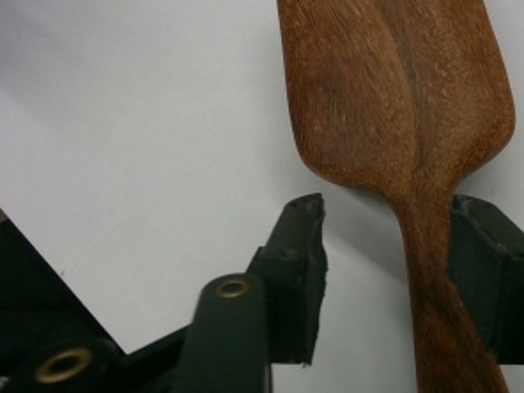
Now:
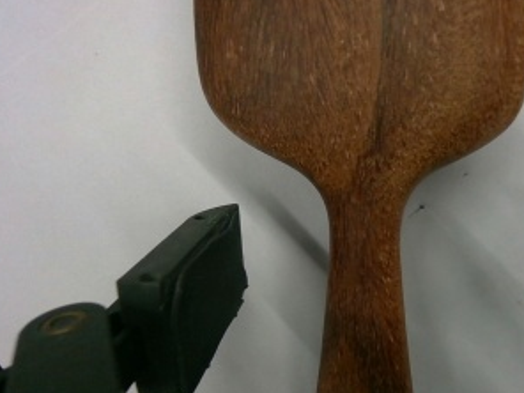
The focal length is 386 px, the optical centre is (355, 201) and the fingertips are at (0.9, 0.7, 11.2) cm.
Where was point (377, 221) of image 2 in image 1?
[434, 213]
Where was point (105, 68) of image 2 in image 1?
[221, 168]
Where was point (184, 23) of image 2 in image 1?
[271, 131]
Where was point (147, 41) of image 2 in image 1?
[248, 146]
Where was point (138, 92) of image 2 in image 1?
[245, 179]
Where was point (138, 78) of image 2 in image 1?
[244, 170]
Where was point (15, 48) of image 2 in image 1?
[163, 168]
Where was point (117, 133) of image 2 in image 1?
[233, 209]
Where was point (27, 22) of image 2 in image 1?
[170, 150]
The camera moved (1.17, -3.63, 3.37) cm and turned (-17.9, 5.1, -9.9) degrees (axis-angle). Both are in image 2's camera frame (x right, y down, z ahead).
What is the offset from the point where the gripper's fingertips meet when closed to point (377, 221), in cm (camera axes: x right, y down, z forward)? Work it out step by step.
Same point in image 1: (434, 213)
Lens distortion: small
With the camera's turn undone = (434, 213) rotated by (17.9, -5.1, 9.9) degrees = (408, 102)
Disparity in y = 102 − 221 = -119 px
Pixels from centre = 102 − 201 = -99 px
Depth = (focal length × move down − pixels from centre × move ahead) / disparity = (386 × (-3.63) − (-99) × 3.37) / (-119) = (-1401.18 − (-333.63)) / (-119) = -1067.55 / (-119) = 9.0 cm
Right of the camera = (x − centre x) × depth / focal length = (377 − 355) × 9.0 / 386 = 0.5 cm
Down from the camera = (y − centre y) × depth / focal length = (221 − 201) × 9.0 / 386 = 0.5 cm
Offset = (right, down, depth) − fingertips = (0.5, 0.5, 9.0) − (0.9, 0.7, 11.2) = (-0.4, -0.2, -2.2) cm
Between the fingers? yes
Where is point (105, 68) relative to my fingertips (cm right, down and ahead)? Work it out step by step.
Same point in image 1: (221, 168)
Lens distortion: small
With the camera's turn undone = (221, 168) rotated by (17.9, -5.1, 9.9) degrees = (187, 6)
Disparity in x = 187 − 105 = 82 px
Pixels from centre = 187 − 355 = -168 px
Depth = (focal length × move right − pixels from centre × move ahead) / disparity = (386 × 1.17 − (-168) × 3.37) / 82 = (451.62 − (-566.16)) / 82 = 1017.78 / 82 = 12.4 cm
Right of the camera = (x − centre x) × depth / focal length = (105 − 355) × 12.4 / 386 = -8.0 cm
Down from the camera = (y − centre y) × depth / focal length = (68 − 201) × 12.4 / 386 = -4.3 cm
Offset = (right, down, depth) − fingertips = (-8.0, -4.3, 12.4) − (0.9, 0.7, 11.2) = (-8.9, -5.0, 1.2) cm
Between the fingers? no
